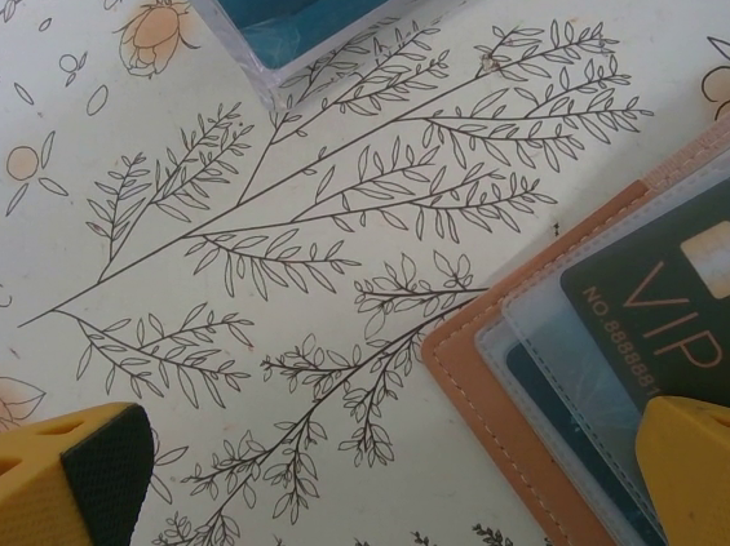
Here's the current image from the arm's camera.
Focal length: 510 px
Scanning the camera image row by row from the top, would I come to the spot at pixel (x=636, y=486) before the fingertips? No
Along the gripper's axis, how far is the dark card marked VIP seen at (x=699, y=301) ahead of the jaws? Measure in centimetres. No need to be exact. ~1 cm
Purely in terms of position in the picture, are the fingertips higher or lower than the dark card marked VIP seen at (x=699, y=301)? Lower
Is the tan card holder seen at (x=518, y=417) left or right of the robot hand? Right
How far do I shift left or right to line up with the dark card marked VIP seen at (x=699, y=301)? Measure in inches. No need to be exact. Right: 2 in
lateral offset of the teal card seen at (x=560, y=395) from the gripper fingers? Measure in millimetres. Right: 33 mm
